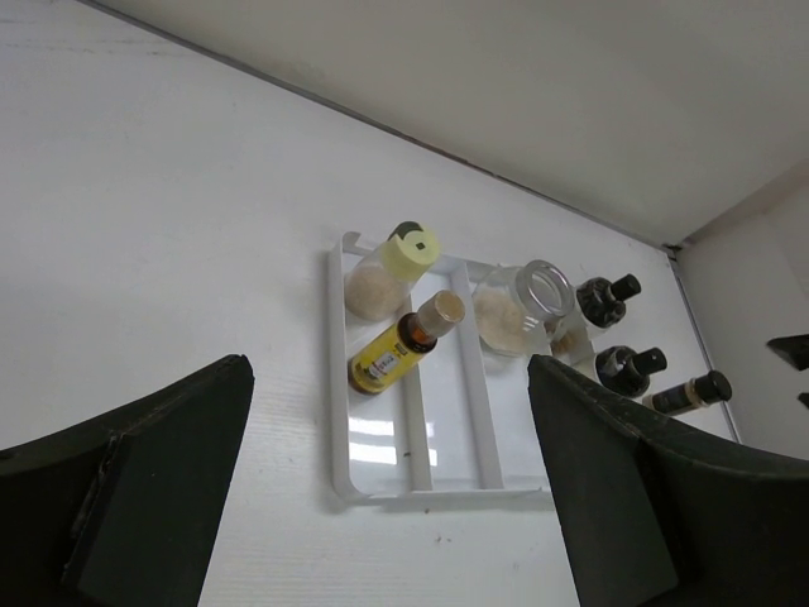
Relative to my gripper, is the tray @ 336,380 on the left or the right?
Left.
